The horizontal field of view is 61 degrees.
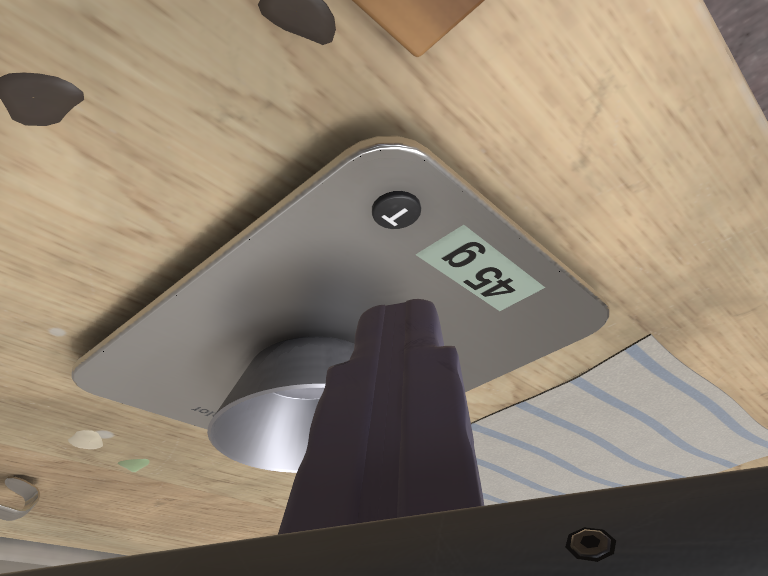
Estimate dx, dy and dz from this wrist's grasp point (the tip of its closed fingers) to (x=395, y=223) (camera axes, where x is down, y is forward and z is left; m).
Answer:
(-0.039, 0.051, 0.002)

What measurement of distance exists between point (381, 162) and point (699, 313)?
0.220 m

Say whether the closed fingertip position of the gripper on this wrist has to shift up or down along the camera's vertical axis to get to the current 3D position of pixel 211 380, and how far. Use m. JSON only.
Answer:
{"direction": "down", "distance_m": 0.031}

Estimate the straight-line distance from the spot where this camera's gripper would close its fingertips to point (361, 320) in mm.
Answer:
18

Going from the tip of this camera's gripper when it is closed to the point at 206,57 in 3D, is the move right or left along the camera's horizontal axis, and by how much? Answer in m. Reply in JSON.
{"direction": "left", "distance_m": 0.061}

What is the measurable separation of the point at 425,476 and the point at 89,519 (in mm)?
518

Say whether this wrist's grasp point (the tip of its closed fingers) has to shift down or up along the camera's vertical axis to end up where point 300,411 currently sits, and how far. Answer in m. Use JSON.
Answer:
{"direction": "down", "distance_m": 0.050}

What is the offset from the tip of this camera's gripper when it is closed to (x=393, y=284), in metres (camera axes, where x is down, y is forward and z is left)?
(-0.017, 0.086, 0.002)

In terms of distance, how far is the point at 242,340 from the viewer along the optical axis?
0.296m

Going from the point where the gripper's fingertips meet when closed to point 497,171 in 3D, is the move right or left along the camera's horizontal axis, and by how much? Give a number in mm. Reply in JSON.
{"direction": "right", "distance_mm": 38}

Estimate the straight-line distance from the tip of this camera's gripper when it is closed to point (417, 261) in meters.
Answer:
0.080

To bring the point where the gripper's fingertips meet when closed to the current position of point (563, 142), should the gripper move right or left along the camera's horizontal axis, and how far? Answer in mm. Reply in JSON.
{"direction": "right", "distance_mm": 61}

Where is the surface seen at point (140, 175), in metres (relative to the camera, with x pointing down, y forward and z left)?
(-0.041, 0.235, 0.089)

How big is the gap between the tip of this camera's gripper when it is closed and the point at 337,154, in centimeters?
8.4

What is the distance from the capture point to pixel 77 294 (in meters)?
0.288

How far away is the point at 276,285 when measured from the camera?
0.265m

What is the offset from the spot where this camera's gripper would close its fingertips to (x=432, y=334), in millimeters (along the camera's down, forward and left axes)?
(-4, -29, -6)

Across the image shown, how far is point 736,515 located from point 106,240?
0.250 m

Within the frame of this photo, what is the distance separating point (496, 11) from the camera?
0.195 metres

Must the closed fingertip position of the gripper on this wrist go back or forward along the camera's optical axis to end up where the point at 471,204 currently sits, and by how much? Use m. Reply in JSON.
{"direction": "forward", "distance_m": 0.051}
